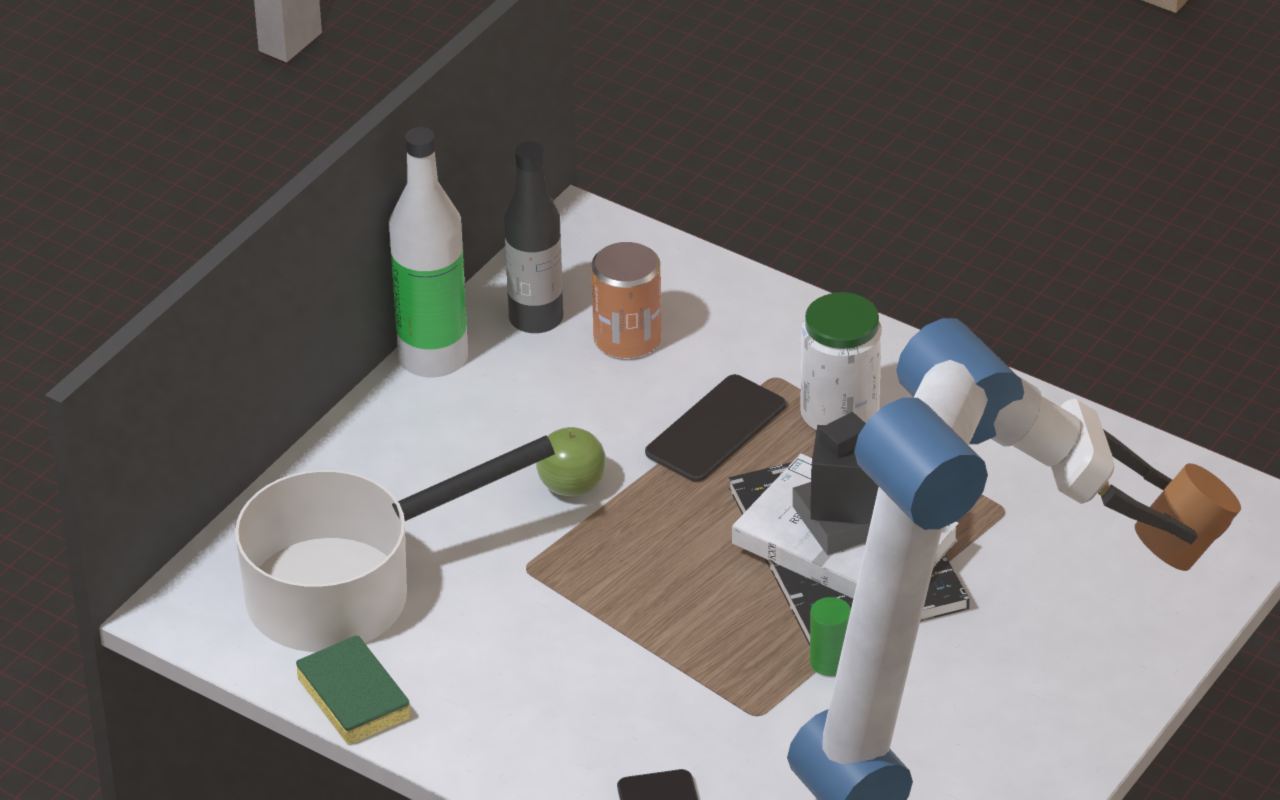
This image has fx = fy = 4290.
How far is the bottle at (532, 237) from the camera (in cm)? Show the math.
Actual size ≈ 5.9 cm
Edges: (505, 238), (560, 236)
Size in pixels = sqrt((560 - 505)^2 + (238 - 236)^2) = 55 px
Distance = focal length * actual size / size in pixels = 4290 * 5.9 / 55 = 460.2 cm
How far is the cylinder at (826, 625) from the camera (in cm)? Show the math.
Actual size ≈ 8.0 cm
Edges: (817, 672), (833, 597)
Size in pixels = sqrt((833 - 817)^2 + (672 - 597)^2) = 77 px
Distance = focal length * actual size / size in pixels = 4290 * 8.0 / 77 = 445.7 cm
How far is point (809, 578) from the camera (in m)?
4.35
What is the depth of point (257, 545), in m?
4.37
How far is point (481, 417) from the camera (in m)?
4.56
